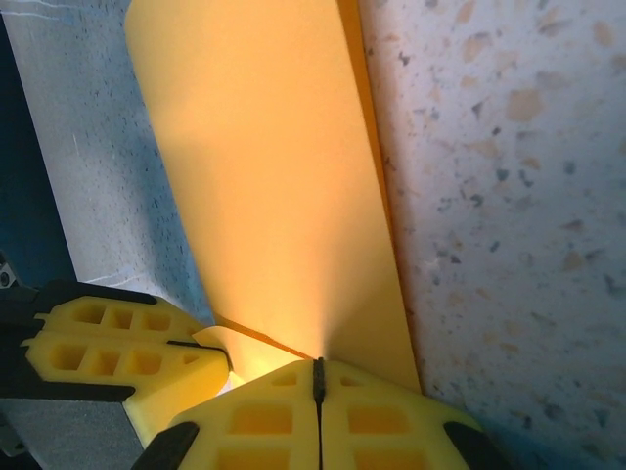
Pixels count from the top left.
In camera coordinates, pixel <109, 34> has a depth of 17.3 centimetres.
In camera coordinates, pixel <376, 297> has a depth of 7.5 centimetres.
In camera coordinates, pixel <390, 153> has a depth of 6.6 centimetres.
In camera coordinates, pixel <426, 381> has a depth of 7.2 centimetres.
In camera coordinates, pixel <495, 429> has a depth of 6.3 centimetres.
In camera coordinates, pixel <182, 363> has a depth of 13.3 centimetres.
